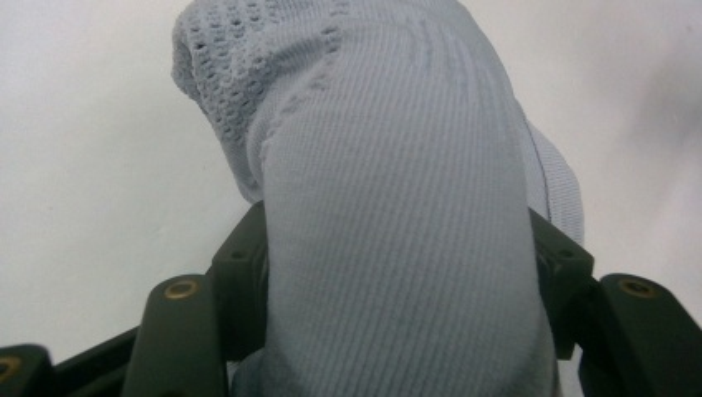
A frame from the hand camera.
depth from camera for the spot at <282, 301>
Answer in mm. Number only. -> 69
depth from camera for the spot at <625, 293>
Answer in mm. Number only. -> 65
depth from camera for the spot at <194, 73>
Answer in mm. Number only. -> 87
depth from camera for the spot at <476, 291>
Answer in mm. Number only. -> 61
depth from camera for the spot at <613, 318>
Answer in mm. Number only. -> 61
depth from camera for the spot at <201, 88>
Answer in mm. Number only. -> 87
